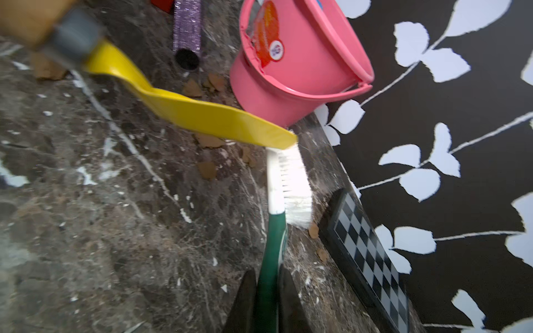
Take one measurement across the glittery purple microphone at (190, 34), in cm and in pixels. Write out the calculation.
True size ~ 3.7 cm
Opposite edges: (173, 34), (200, 35)
Size in the image = sqrt((200 - 173)**2 + (35 - 34)**2) = 27 px
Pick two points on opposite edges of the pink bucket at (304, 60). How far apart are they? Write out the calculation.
True size ~ 23.9 cm
Opposite edges: (230, 79), (350, 26)
Size in the image = sqrt((350 - 230)**2 + (79 - 26)**2) = 131 px
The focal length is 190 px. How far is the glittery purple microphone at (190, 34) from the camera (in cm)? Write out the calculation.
Depth = focal length * true size / size in the image = 190 * 3.7 / 27 = 26.0 cm
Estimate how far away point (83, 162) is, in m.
0.168
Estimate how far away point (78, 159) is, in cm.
16.6
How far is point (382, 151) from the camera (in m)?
0.508
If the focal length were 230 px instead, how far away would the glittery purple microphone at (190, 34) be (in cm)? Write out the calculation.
Depth = focal length * true size / size in the image = 230 * 3.7 / 27 = 31.5 cm
